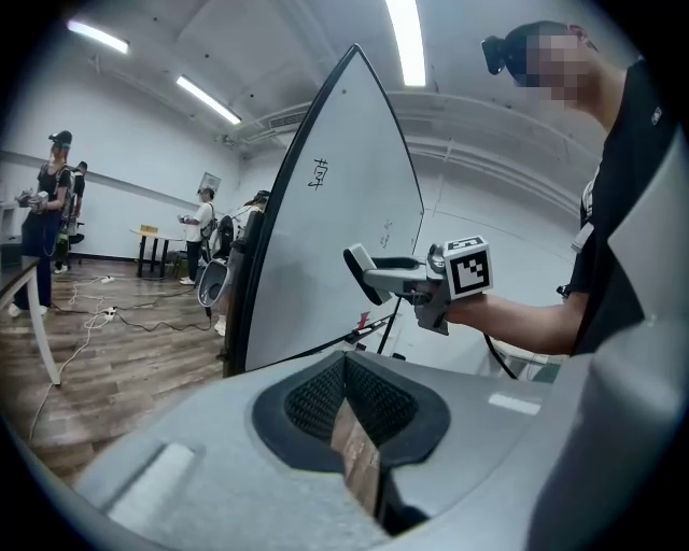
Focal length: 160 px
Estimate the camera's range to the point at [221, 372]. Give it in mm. approx. 1076 mm
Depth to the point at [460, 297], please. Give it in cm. approx. 20.0 cm
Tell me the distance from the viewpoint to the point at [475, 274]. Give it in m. approx. 0.185 m
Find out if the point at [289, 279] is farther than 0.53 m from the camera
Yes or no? no
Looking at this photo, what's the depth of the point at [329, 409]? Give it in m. approx. 0.084 m
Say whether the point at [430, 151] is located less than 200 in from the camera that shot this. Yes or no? yes
